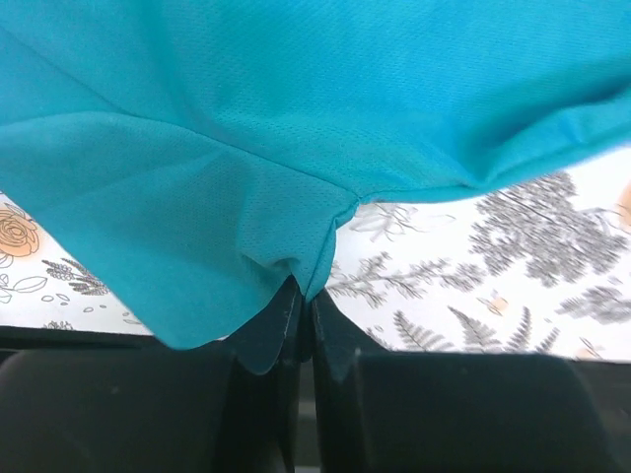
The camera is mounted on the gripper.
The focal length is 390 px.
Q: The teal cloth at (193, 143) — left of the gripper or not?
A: Yes.
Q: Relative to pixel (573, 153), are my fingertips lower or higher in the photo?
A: Lower.
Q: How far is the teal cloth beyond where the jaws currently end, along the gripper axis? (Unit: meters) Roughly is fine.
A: 0.05
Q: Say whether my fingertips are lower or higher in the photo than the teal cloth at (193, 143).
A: Lower.
